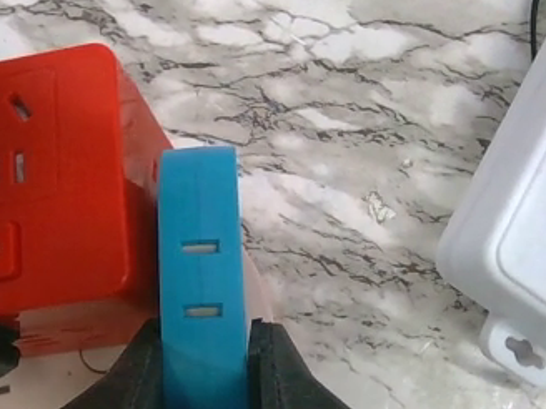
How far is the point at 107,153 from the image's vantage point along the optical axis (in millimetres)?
137

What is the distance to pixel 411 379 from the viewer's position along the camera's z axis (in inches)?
8.05

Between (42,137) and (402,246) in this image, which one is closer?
(42,137)

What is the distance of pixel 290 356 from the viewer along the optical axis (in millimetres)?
116

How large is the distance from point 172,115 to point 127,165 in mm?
101

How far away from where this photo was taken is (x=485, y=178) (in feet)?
0.586

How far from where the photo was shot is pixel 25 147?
140 millimetres

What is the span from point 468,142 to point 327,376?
0.093 metres

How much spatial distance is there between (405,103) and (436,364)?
0.296 feet

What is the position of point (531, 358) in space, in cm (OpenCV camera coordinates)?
(7.4, 4.4, 18.7)

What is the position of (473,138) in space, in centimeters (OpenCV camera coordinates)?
(6.8, -2.2, 22.8)

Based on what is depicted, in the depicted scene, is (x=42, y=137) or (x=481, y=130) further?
(x=481, y=130)

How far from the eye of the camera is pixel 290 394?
97mm

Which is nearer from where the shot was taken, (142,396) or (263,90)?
(142,396)

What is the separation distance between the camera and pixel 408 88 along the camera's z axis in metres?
0.235

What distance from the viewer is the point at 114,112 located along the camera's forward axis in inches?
5.54

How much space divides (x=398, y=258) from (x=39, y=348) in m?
0.116

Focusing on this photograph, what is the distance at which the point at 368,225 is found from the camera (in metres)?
0.221

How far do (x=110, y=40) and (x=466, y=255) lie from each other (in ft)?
0.514

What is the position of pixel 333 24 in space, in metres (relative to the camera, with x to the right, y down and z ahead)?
(0.022, -0.065, 0.244)

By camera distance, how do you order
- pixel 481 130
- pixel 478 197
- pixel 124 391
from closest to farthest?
pixel 124 391 → pixel 478 197 → pixel 481 130

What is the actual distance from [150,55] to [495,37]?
12.4 cm

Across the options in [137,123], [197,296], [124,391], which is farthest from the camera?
[137,123]
